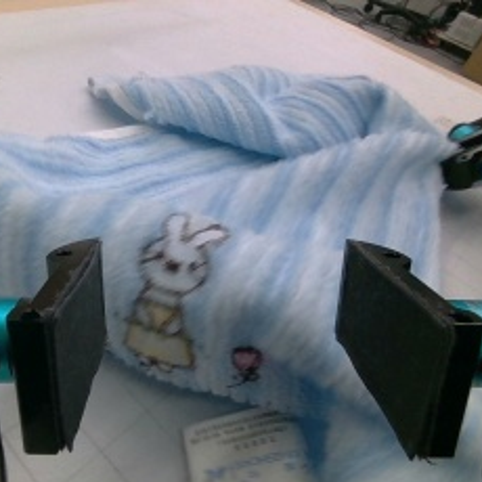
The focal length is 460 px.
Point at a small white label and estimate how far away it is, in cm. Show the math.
Location: (244, 447)
Opposite edges: (190, 469), (305, 444)
Apparent span = √((305 - 190)² + (469 - 444)²) = 118 px
Actual span ≈ 3.6 cm
Depth = focal length × actual span / apparent span = 460 × 3.6 / 118 = 14.0 cm
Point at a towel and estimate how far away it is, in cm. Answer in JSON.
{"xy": [206, 307], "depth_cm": 11.5}
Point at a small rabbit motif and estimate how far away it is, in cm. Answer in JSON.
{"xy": [154, 336], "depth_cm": 12.7}
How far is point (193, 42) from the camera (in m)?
0.399
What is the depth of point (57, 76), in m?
0.304
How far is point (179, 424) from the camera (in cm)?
15.2
